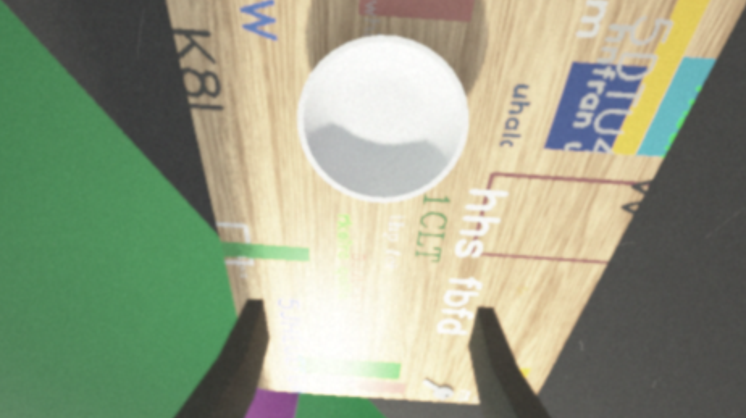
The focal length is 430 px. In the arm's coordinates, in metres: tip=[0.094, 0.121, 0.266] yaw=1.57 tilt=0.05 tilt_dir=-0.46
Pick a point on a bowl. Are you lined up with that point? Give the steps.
Bowl: at (383, 118)
Spot straight below the gripper: (383, 110)
Gap right in the image ≈ 0.001 m
Gap up in the image ≈ -0.005 m
Image right, in the arm's axes = (cos(yaw), sin(yaw)) = (cos(1.57), sin(1.57)) = (0.001, 1.000)
Image up, in the arm's axes = (-sin(yaw), cos(yaw)) = (-1.000, 0.001)
Move = gap right · image right + gap up · image up = 0.001 · (0.001, 1.000) + (-0.005) · (-1.000, 0.001) = (0.005, 0.001) m
New position = tip + move = (0.094, 0.121) + (0.005, 0.001) = (0.099, 0.122) m
Length of the move = √(0.005² + 0.001²) = 0.005 m
Lined up (within 0.02 m)? 0.005 < 0.02, so yes
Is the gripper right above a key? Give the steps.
Key: at (440, 389)
Spot straight below the gripper: (383, 110)
Gap right in the image ≈ 0.070 m
Gap up in the image ≈ -0.282 m
Image right, in the arm's axes = (cos(yaw), sin(yaw)) = (cos(1.57), sin(1.57)) = (0.001, 1.000)
Image up, in the arm's axes = (-sin(yaw), cos(yaw)) = (-1.000, 0.001)
Move = gap right · image right + gap up · image up = 0.070 · (0.001, 1.000) + (-0.282) · (-1.000, 0.001) = (0.282, 0.070) m
New position = tip + move = (0.094, 0.121) + (0.282, 0.070) = (0.376, 0.191) m
Length of the move = √(0.282² + 0.070²) = 0.291 m
Lined up (within 0.02 m)? 0.291 ≥ 0.02, so no
